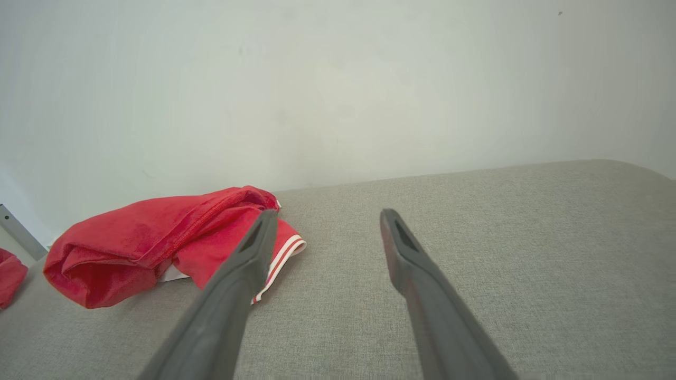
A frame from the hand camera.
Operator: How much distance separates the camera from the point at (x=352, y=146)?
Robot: 21.7 inches.
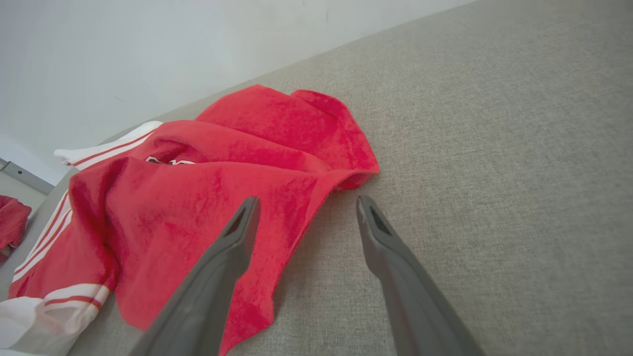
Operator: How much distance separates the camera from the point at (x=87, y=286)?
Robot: 6.8 inches.
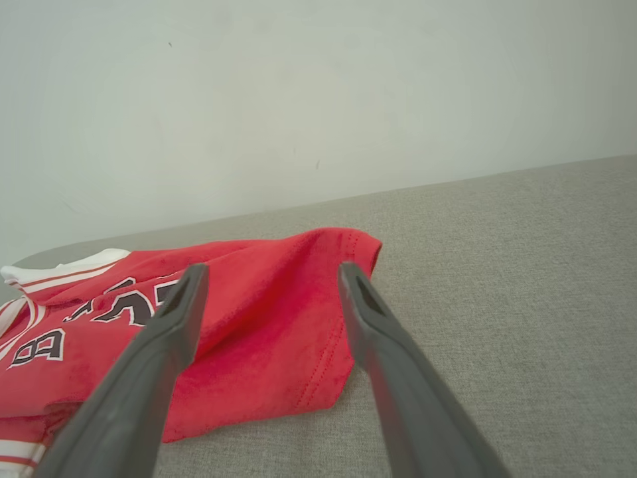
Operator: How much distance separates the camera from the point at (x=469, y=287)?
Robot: 9.5 inches.
